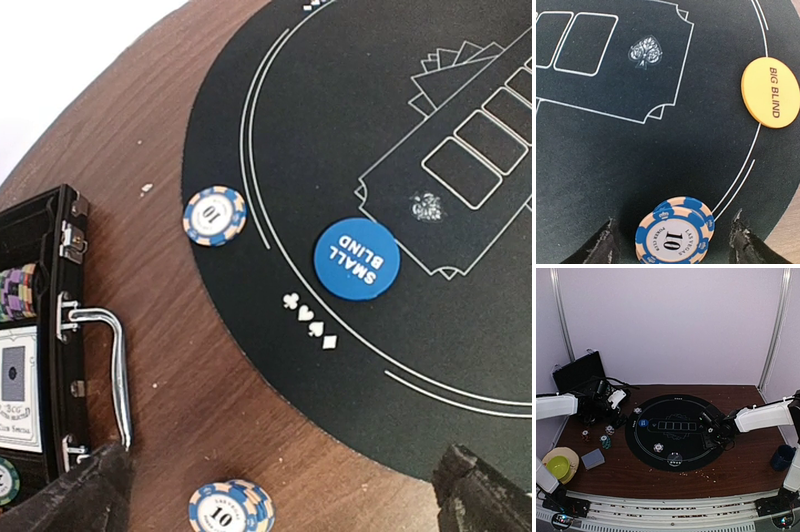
**How far forward until the jaws are level with the cropped open case @ (x=71, y=288)?
Options: 30.8 centimeters | 14.7 centimeters**
14.7 centimeters

**How should I move, left or right, to get my gripper in line with the cropped open case @ (x=71, y=288)?
Options: right | left**
left

